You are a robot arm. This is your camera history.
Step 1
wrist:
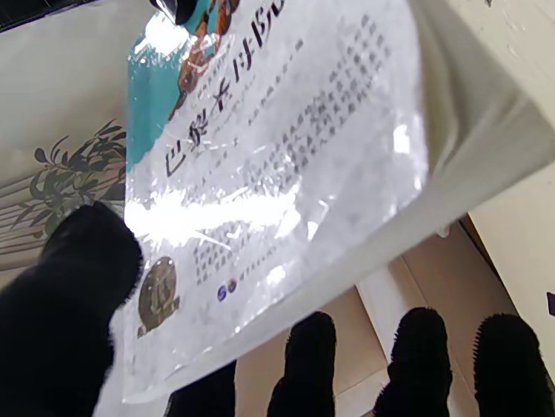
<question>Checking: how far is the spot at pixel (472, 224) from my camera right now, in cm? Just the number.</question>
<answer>56.9</answer>
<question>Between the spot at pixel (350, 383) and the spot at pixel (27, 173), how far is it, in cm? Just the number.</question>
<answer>63.5</answer>
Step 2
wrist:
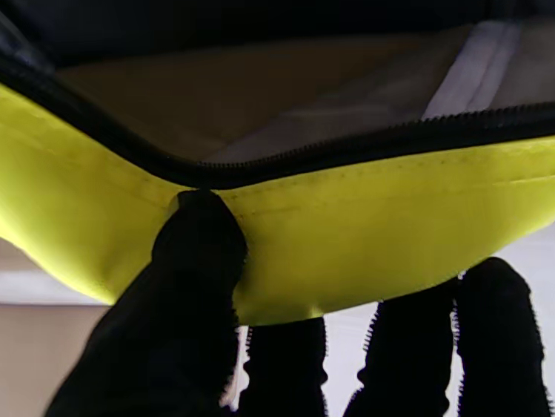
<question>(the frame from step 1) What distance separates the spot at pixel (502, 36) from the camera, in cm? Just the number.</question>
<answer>36.4</answer>
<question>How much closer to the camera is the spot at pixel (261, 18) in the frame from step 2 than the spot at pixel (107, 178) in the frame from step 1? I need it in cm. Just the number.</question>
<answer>53.3</answer>
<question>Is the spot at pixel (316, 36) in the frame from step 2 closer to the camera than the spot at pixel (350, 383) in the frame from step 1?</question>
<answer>Yes.</answer>
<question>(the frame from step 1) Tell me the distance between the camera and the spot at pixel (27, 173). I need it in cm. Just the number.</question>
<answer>72.1</answer>
